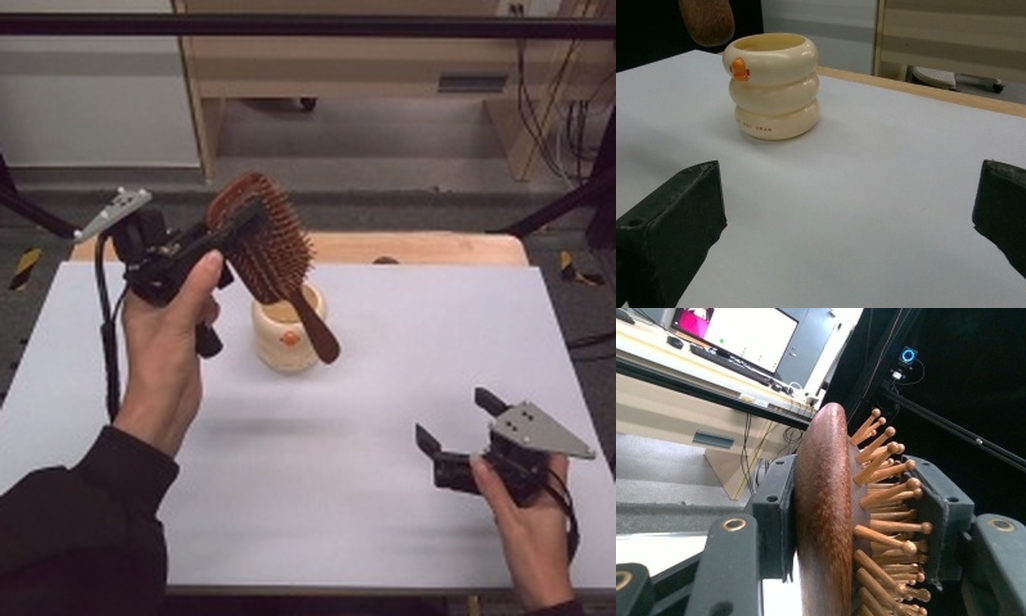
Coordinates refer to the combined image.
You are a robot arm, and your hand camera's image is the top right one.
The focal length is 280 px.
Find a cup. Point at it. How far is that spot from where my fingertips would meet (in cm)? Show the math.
Where the fingertips would meet: pixel (846, 170), depth ~ 11.2 cm
Cup: pixel (774, 87), depth ~ 28.5 cm
Forward = object depth - fingertip depth = 28.5 - 11.2 = 17.3 cm
Right of the fingertips ~ -6.0 cm
Down from the fingertips ~ -7.4 cm
Distance = sqrt(forward**2 + right**2 + down**2) = sqrt(17.3**2 + (-6.0)**2 + (-7.4)**2) = 19.7 cm
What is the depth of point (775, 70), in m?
0.271
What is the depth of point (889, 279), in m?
0.182
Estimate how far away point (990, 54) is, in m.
1.223
